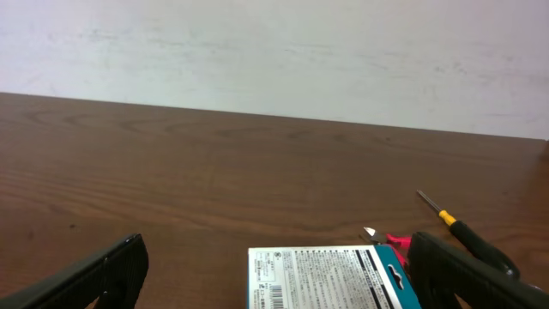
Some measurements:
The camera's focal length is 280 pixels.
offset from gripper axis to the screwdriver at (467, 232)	right: 230 mm, then down: 149 mm
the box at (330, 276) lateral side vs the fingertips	right
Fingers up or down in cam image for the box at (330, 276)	down
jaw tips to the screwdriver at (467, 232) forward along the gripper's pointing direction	188 mm
